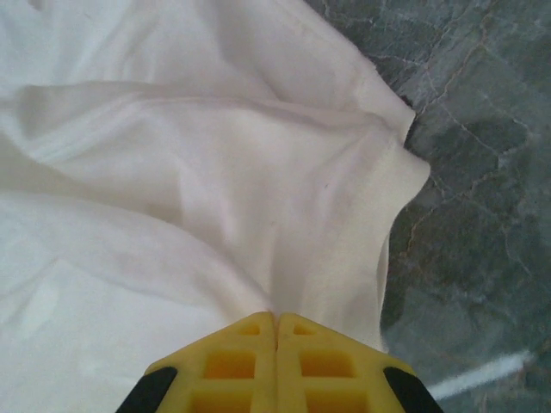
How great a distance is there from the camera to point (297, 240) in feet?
0.497

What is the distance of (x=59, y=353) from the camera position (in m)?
0.253

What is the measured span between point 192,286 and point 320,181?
0.299 ft

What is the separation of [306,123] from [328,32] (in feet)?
0.122

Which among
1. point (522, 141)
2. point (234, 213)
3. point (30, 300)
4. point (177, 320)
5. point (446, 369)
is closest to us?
point (522, 141)

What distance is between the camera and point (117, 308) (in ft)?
0.688

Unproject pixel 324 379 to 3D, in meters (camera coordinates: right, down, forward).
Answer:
(0.008, 0.032, 0.061)

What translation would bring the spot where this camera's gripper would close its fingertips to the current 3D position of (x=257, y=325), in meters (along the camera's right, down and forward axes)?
(-0.006, -0.005, -0.011)

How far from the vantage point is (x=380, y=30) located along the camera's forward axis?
127 millimetres

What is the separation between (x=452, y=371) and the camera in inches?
5.11

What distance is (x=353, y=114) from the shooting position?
0.436 feet

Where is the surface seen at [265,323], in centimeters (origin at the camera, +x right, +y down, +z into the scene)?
(-0.3, 3.0, 8.3)

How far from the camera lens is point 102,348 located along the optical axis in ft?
0.735

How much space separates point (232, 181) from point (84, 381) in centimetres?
20.2

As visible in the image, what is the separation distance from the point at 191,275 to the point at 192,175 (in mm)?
53

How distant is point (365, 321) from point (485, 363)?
0.045m

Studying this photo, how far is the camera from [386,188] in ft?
0.430

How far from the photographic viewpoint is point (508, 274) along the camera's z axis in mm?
117

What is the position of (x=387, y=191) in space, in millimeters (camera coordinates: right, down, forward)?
(42, -5, 131)

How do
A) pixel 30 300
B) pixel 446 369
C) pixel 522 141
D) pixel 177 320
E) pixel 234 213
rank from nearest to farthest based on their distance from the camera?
pixel 522 141 → pixel 446 369 → pixel 234 213 → pixel 177 320 → pixel 30 300

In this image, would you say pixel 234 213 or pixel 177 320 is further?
pixel 177 320

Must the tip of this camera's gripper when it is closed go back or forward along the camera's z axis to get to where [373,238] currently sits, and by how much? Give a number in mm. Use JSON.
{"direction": "forward", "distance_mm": 44}

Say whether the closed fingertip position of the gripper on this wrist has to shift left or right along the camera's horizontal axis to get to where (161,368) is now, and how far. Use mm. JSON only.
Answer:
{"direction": "left", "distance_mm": 23}

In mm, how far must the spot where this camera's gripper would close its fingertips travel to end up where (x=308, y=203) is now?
66

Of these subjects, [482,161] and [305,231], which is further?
[305,231]

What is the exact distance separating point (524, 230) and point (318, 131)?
0.081m
